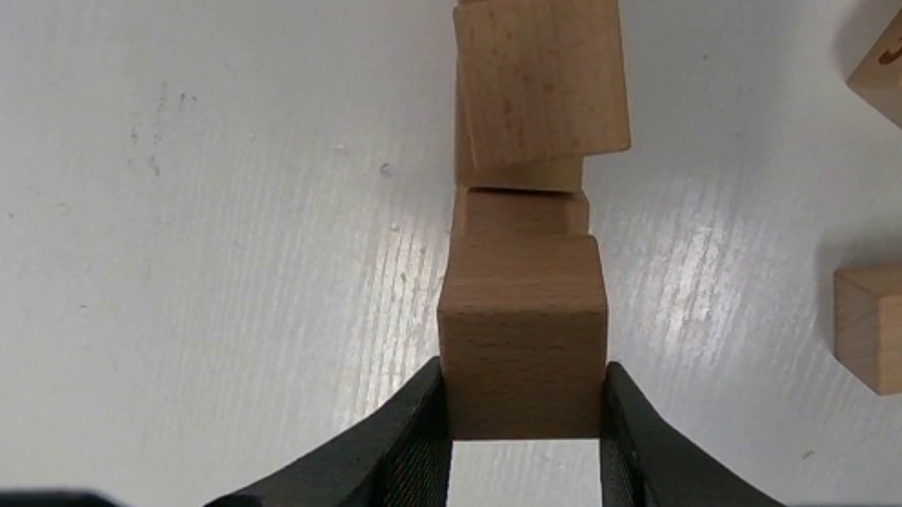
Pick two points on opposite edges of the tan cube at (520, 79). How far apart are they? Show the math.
Real size: about 3.0 cm
Opposite edges: (463, 87), (623, 67)
Apparent size = sqrt((623 - 463)^2 + (87 - 67)^2) = 161 px
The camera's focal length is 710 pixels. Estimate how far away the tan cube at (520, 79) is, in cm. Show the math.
Distance from the camera = focal length * real size / apparent size = 710 * 3.0 / 161 = 13.2 cm
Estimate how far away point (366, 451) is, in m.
0.094
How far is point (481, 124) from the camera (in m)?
0.133
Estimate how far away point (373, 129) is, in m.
0.203
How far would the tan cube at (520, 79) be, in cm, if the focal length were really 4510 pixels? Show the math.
Distance from the camera = focal length * real size / apparent size = 4510 * 3.0 / 161 = 84.0 cm
